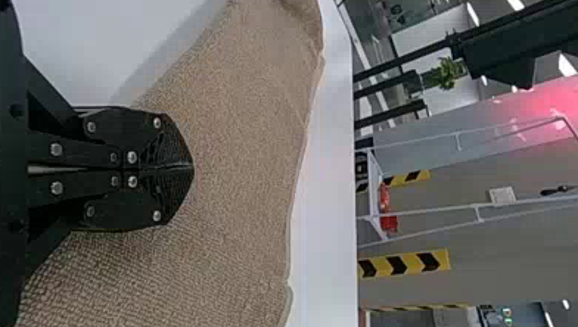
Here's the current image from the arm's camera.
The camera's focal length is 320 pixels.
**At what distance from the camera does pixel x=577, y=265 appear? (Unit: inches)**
approx. 67.3 inches

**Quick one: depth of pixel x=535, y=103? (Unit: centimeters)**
approx. 212.9 centimeters

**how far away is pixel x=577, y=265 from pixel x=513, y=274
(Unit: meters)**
approx. 0.304 meters

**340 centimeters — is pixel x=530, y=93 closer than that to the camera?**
yes

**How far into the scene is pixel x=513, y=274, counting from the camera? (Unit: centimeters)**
approx. 187.4 centimeters

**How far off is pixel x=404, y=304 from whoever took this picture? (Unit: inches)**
approx. 97.7 inches

